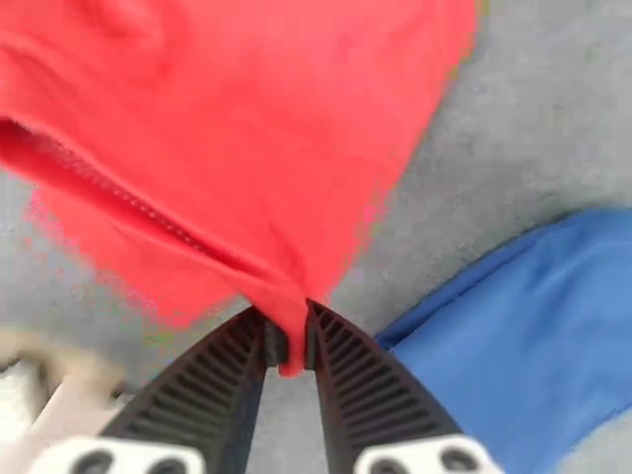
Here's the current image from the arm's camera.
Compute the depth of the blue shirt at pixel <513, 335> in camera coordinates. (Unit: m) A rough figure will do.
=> 0.27
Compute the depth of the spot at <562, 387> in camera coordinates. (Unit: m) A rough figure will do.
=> 0.28
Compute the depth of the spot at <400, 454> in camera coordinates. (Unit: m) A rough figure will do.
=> 0.07
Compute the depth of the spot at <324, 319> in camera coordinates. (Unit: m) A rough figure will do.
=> 0.13
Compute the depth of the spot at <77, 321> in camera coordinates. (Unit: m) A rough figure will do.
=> 0.24
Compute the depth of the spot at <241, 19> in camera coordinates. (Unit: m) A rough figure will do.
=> 0.20
